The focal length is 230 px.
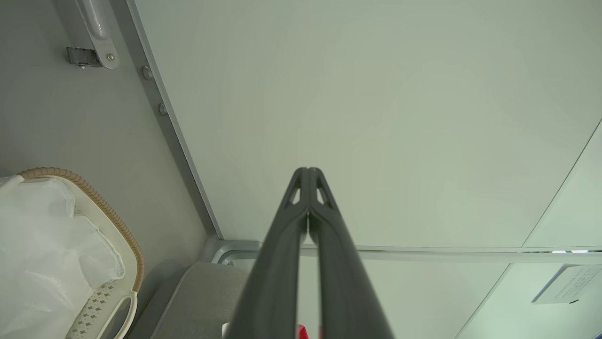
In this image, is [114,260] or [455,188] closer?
[114,260]

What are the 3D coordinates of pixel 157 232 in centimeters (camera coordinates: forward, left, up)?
(68.6, 44.4, -21.9)

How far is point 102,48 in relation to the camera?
1.435 ft

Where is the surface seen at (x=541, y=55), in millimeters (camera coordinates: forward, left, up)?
(451, -492, 217)

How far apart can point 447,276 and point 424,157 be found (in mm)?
598

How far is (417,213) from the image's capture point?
73.7 cm

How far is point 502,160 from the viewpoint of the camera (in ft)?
1.949

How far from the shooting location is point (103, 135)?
518mm

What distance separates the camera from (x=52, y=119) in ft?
1.345

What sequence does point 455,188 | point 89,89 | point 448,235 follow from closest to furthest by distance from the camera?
point 89,89, point 455,188, point 448,235

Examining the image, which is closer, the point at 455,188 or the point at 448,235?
the point at 455,188

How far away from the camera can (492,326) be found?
3.591 feet

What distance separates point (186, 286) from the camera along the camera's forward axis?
1.972 ft

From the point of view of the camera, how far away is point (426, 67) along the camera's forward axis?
0.501 meters

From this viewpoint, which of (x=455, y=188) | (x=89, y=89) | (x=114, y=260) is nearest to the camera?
(x=114, y=260)

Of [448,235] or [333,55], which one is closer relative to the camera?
[333,55]

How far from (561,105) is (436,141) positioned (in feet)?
0.895

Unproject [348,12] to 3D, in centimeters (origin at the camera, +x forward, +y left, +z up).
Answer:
(46.8, -9.3, 30.4)

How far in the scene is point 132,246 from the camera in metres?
0.426

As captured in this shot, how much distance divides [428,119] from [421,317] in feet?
3.509

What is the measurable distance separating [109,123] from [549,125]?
1.051 meters

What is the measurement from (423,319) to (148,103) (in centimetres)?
150.5

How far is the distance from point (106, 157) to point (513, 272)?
4.479 feet
